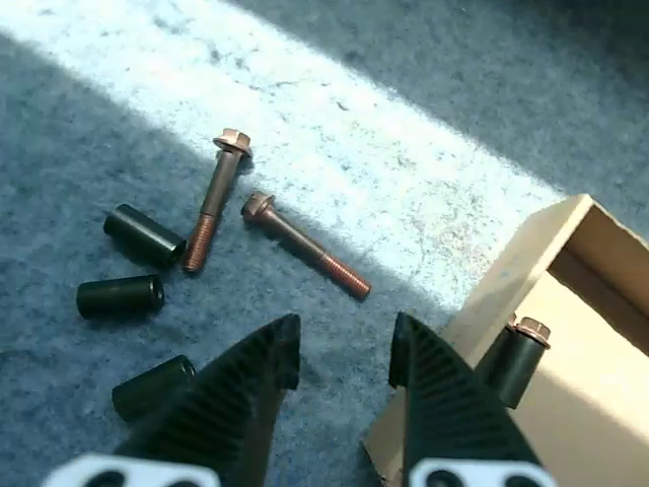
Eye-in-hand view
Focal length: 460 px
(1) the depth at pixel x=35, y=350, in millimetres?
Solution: 216 mm from the camera.
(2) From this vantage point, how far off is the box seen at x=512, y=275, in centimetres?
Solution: Its depth is about 21.0 cm.
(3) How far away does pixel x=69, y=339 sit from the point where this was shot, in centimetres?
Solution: Looks like 21.9 cm.
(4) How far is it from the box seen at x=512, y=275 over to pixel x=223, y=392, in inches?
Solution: I'd say 6.1 in.
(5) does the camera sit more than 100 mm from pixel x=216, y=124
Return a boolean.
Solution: True
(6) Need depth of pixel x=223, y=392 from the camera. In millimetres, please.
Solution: I'd estimate 95 mm.
